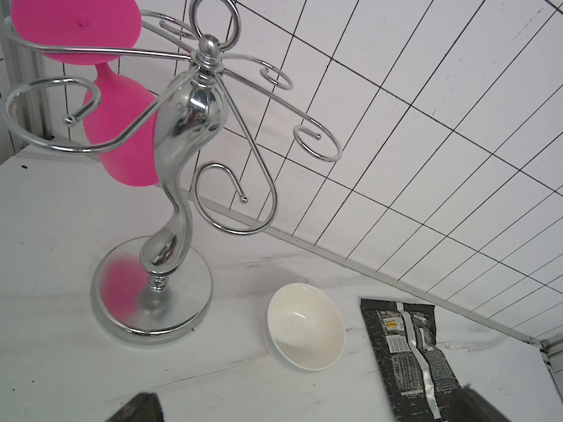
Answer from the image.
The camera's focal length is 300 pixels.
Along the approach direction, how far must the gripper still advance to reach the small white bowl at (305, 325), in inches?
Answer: 11 inches
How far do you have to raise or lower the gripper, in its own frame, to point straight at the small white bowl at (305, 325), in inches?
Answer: 9 inches down
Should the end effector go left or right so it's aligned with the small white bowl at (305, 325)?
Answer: right
